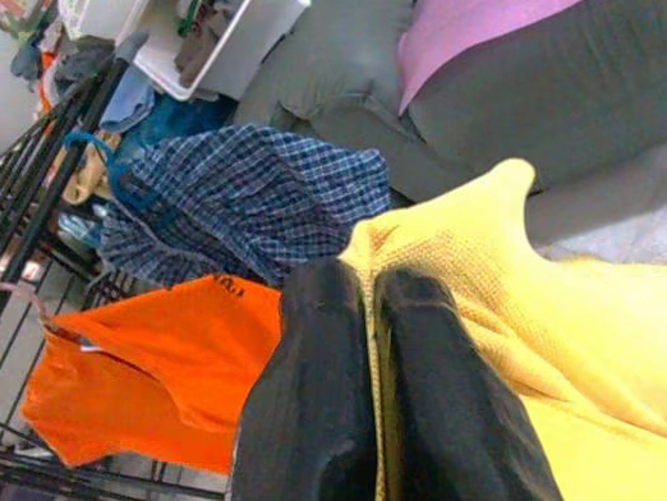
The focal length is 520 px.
Tell me how far into the scene the surface at (580, 56) sits, measured from the camera. Tell me briefly. Roughly 72.7 centimetres from the viewpoint.
Tell me how far into the scene the surface at (570, 449) sits, measured from the camera. Tell me briefly. Roughly 10.2 centimetres from the viewpoint.
Tell me how far into the scene the surface at (375, 4) sits, measured from the camera. Tell me briefly. Roughly 96.4 centimetres from the viewpoint.
